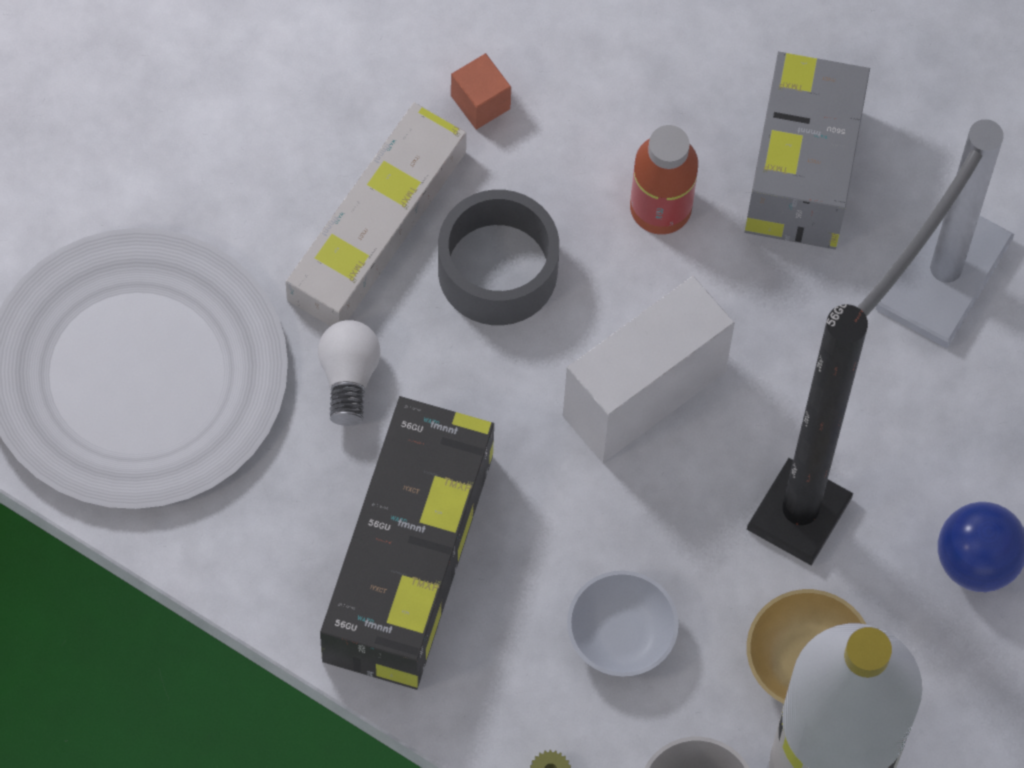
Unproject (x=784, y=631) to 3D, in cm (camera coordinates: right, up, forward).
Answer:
(20.1, -18.2, 293.9)

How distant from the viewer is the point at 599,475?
298.8 cm

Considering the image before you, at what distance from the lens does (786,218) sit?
3027mm

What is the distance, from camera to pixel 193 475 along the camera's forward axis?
2.967 m

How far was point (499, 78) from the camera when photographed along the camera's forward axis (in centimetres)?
306.6

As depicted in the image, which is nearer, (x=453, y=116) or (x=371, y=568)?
(x=371, y=568)

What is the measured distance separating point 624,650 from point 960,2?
1.983 ft

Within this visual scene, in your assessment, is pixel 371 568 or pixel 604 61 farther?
pixel 604 61

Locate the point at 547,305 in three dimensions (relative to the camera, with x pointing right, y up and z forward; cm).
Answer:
(2.7, 6.0, 304.0)

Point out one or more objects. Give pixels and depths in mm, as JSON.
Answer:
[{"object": "plate", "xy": [138, 368], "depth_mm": 3009}, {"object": "bottle", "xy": [664, 181], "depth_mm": 2986}]

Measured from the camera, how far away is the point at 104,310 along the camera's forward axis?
119.14 inches

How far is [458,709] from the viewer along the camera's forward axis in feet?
9.569

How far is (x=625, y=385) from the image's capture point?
2.910 m

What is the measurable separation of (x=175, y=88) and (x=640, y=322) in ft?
1.433

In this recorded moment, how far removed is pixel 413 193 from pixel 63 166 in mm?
275

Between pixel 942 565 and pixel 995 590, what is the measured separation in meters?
0.043

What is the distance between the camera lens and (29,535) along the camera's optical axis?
3.856m
